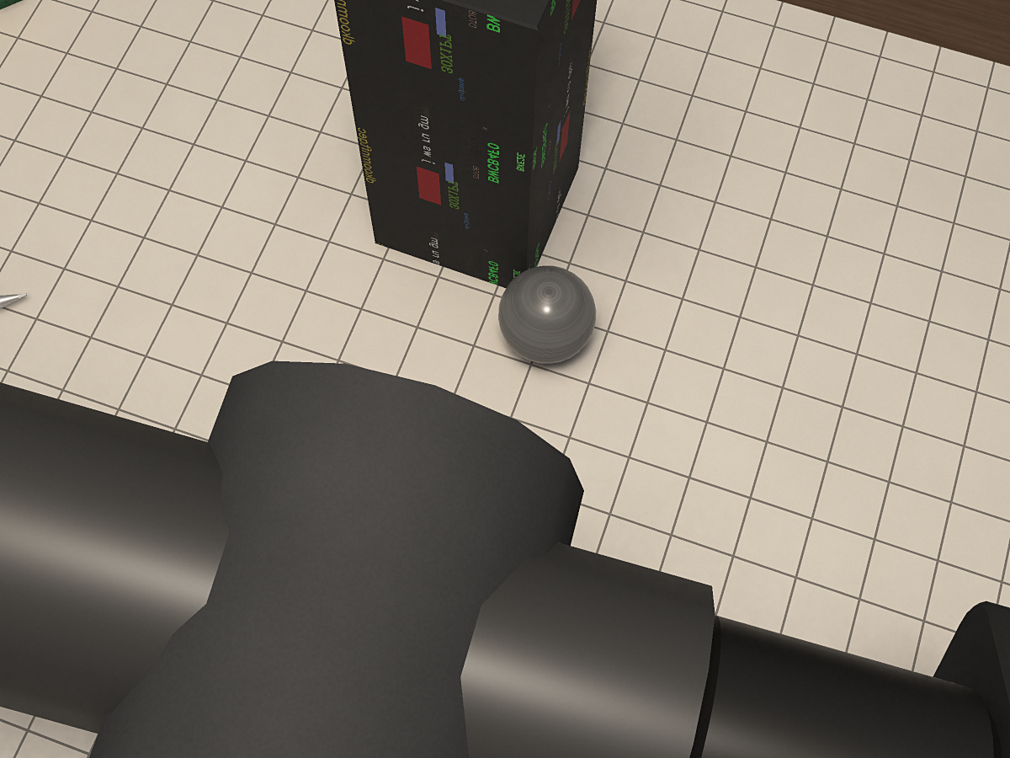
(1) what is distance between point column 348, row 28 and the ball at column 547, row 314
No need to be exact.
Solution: 14 centimetres
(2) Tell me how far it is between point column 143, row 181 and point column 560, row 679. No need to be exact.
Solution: 40 centimetres
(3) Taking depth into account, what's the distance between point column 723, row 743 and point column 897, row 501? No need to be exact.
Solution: 30 centimetres
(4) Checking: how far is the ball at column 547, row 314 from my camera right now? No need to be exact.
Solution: 51 centimetres
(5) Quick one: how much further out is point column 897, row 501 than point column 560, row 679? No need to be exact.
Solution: 28 centimetres
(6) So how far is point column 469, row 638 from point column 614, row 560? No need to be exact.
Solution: 4 centimetres
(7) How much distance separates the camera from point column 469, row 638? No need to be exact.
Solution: 24 centimetres
